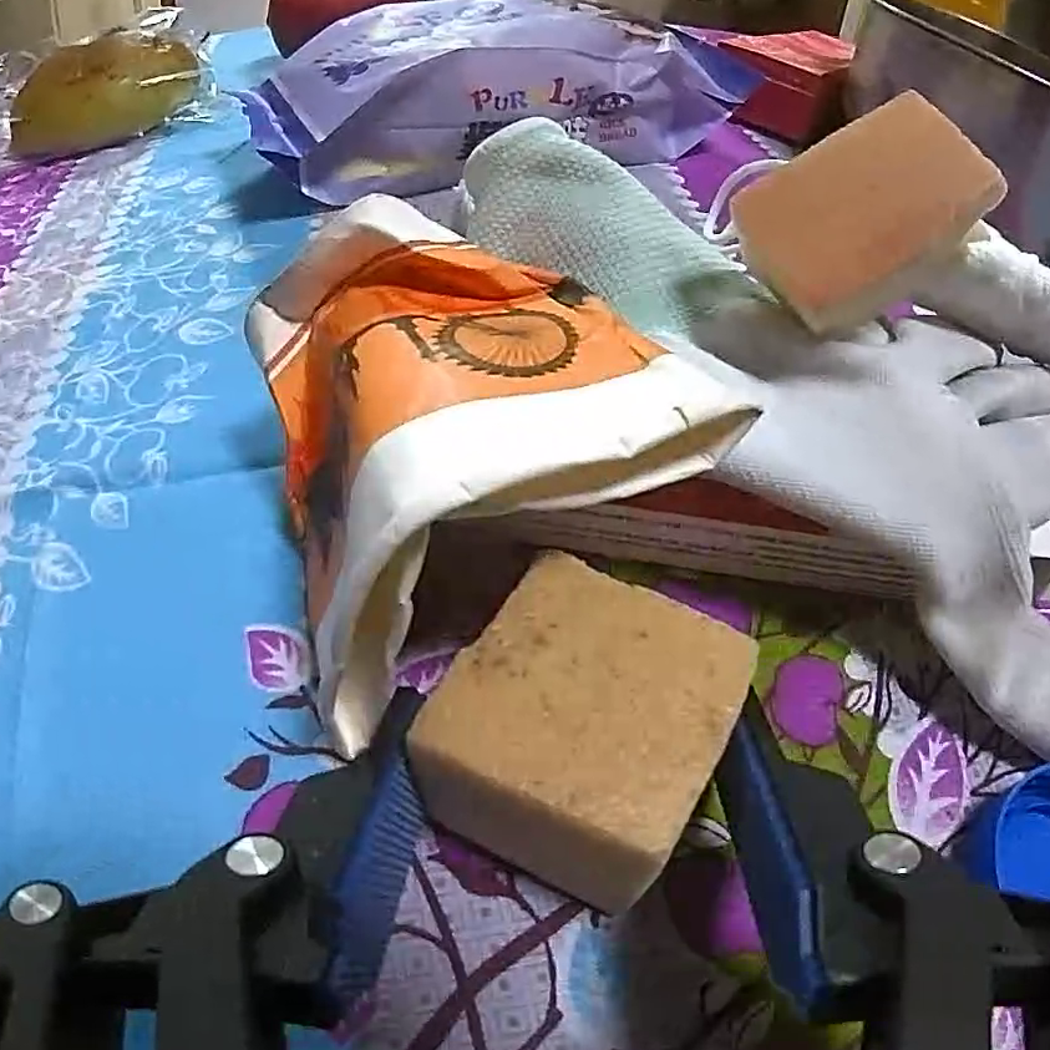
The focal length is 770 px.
The orange-and-white wrapper seen at (441, 378) lies at roughly 0.110 metres from the camera.
The tan sponge seen at (572, 737) lies at roughly 0.099 metres from the camera.
The red box seen at (794, 102) lies at roughly 0.313 metres from the camera.
The tan sponge seen at (572, 737) has a width of 0.038 metres.
